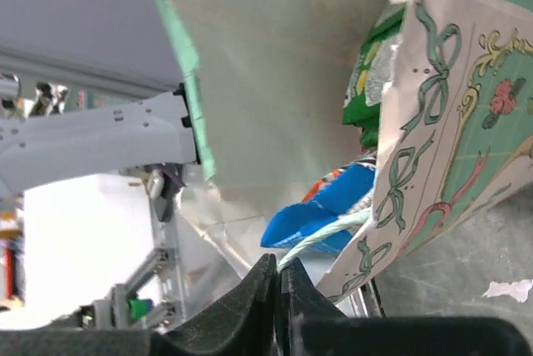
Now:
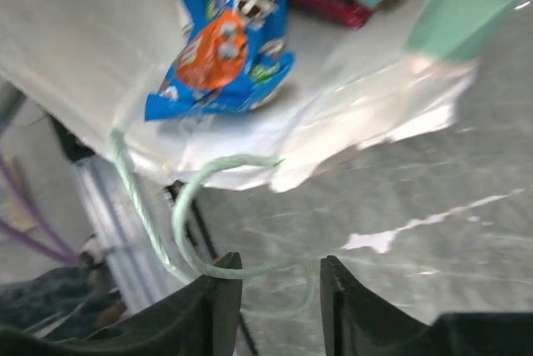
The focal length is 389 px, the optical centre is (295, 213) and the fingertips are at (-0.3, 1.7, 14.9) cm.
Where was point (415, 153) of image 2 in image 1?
out of view
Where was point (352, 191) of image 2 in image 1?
[490, 241]
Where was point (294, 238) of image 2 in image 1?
[440, 285]
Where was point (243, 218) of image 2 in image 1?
[400, 266]
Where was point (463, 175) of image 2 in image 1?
out of view
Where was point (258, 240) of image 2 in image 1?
[411, 286]
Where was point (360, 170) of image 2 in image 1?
[496, 223]
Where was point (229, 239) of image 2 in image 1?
[389, 285]
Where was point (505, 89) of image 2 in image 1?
out of view
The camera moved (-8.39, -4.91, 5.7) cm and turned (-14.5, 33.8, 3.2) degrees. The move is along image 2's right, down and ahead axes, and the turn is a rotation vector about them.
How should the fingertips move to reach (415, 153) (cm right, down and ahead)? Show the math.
Same point in image 1: out of view, so can't triangulate
Estimated depth: about 26.2 cm
Right of the camera = (x - centre x) * depth / focal length = (415 - 295) * 26.2 / 389 = 8.1 cm
Down from the camera = (y - centre y) * depth / focal length = (153 - 213) * 26.2 / 389 = -4.0 cm
From the fingertips = (right, down, depth) - fingertips = (8.1, -4.0, 26.2) - (-0.3, 1.7, 14.9) = (8.4, -5.7, 11.3) cm
Between the fingers? no
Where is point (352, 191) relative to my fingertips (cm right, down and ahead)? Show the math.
Same point in image 1: (490, 241)
Lens distortion: small
Without the rotation = (490, 241) rotated by (14.5, -33.8, -3.2) degrees = (244, 137)
Parallax in x = 244 - 352 = -108 px
Pixels from centre = 244 - 295 = -51 px
Depth = (focal length * move right - pixels from centre * move ahead) / parallax = (389 * (-8.39) - (-51) * 5.7) / (-108) = (-3263.71 - (-290.7)) / (-108) = -2973.01 / (-108) = 27.5 cm
Right of the camera = (x - centre x) * depth / focal length = (352 - 295) * 27.5 / 389 = 4.0 cm
Down from the camera = (y - centre y) * depth / focal length = (191 - 213) * 27.5 / 389 = -1.6 cm
From the fingertips = (right, down, depth) - fingertips = (4.0, -1.6, 27.5) - (-0.3, 1.7, 14.9) = (4.3, -3.3, 12.6) cm
Between the fingers? no
